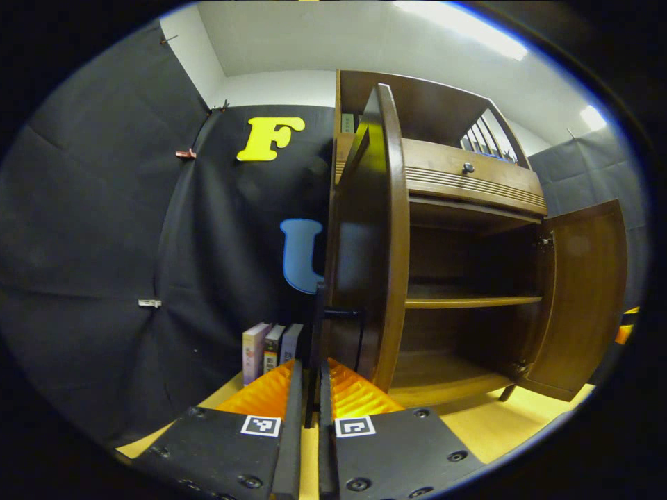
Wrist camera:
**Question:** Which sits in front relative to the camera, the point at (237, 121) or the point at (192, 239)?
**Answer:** point at (192, 239)

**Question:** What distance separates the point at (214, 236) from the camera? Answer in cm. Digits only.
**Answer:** 78.6

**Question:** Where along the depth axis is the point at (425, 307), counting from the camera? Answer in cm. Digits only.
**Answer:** 38.3

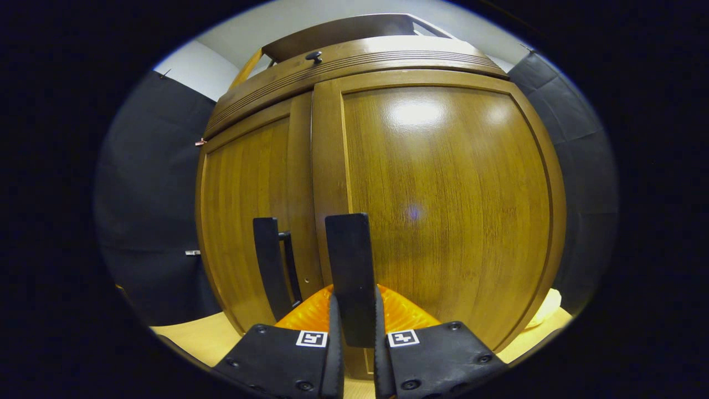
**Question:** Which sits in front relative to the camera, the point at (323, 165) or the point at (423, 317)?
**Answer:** point at (423, 317)

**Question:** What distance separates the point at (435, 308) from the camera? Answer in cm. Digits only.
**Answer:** 12.7

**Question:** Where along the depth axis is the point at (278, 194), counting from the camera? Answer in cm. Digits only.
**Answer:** 18.5

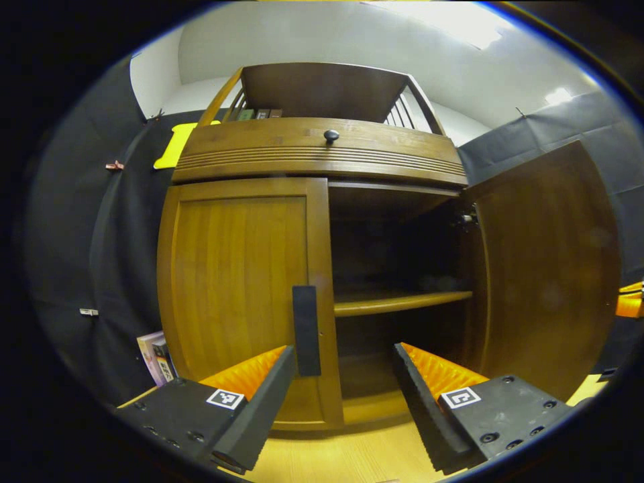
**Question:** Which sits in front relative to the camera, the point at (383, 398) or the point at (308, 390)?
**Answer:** point at (308, 390)

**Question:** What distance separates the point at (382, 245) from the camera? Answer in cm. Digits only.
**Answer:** 72.3

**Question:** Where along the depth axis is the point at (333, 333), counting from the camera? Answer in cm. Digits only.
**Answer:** 29.1

